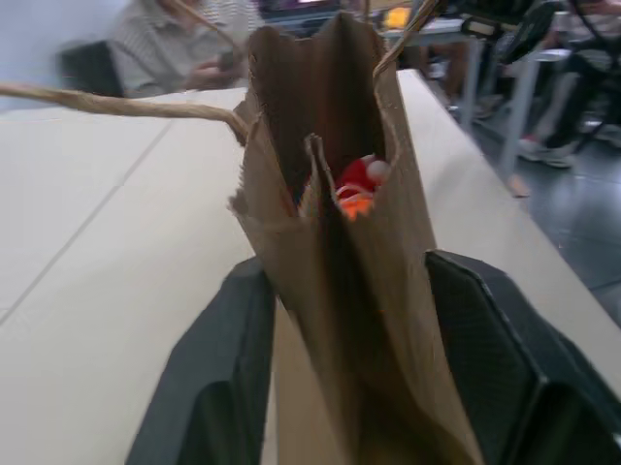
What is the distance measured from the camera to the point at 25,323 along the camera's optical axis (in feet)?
0.955

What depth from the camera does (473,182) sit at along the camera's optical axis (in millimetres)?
389

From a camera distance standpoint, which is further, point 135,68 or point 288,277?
point 135,68

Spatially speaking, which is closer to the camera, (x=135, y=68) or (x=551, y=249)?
(x=551, y=249)

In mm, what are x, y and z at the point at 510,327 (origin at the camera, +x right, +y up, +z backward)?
(34, -15, -63)

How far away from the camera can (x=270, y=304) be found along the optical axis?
79mm

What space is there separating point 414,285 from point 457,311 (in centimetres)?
1.2

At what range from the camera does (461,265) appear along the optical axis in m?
0.080

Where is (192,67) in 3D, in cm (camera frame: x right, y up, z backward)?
(-29.7, 43.0, -97.5)

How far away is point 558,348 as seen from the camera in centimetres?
6.1

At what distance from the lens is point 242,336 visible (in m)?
0.064

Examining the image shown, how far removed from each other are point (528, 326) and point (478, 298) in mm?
10

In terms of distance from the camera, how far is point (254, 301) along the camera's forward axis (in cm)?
7.1

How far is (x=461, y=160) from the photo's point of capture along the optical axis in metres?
0.429

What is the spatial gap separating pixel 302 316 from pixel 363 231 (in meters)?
0.022

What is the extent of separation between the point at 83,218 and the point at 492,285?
1.475 feet

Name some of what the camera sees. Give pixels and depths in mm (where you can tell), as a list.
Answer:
- seated person [185, 44]: 956 mm
- red plush toy [358, 174]
- orange plush toy [353, 204]
